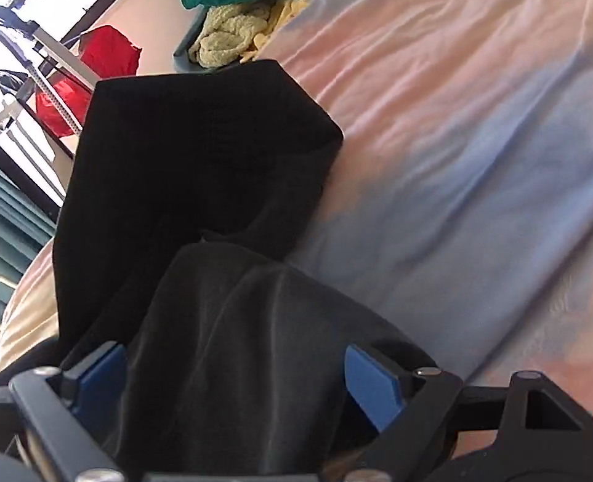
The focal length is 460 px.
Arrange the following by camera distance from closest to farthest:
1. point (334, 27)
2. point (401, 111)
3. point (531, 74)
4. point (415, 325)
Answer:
point (415, 325), point (531, 74), point (401, 111), point (334, 27)

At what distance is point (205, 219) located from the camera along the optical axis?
0.403 meters

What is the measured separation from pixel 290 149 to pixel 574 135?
23.3 centimetres

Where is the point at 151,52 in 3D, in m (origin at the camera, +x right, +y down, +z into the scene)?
(-0.567, -0.765, 1.673)

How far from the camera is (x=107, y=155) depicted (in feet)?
1.174

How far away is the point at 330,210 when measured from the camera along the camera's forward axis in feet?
1.194

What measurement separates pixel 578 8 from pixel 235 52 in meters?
1.179

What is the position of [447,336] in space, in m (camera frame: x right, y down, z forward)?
(0.083, 0.051, 0.237)

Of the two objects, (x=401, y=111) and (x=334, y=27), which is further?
(x=334, y=27)

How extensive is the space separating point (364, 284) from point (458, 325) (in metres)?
0.078

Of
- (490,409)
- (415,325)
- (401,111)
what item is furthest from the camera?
(401,111)

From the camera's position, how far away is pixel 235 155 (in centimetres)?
39.0

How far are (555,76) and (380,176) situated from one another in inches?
6.38

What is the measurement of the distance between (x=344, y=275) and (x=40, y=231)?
1964mm

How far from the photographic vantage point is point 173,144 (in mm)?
376

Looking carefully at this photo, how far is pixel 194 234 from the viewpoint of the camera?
407mm

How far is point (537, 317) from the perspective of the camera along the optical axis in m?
0.208

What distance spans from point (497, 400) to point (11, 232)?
2.238 m

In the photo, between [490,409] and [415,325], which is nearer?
[490,409]

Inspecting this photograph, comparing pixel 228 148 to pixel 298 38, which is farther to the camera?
pixel 298 38

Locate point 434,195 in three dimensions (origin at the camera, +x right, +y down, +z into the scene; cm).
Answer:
(9.5, -3.1, 30.5)

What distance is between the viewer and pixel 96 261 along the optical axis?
372 millimetres

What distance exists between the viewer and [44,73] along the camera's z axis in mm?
1144
